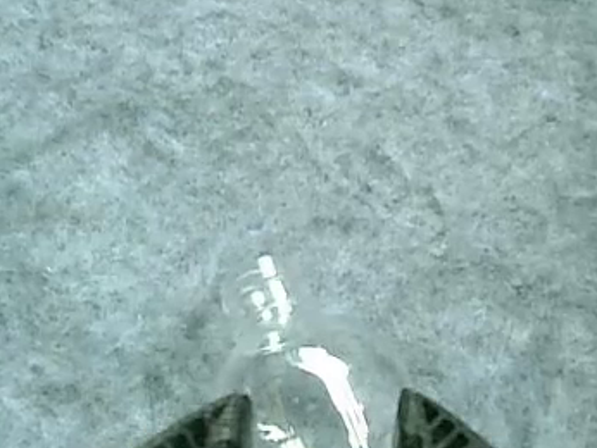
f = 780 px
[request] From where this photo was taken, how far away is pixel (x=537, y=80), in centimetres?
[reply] 22
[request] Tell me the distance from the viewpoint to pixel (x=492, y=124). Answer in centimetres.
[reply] 21
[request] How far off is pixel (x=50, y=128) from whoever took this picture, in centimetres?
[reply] 21
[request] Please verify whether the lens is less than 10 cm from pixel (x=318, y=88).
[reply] No.
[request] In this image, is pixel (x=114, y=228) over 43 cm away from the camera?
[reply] No.
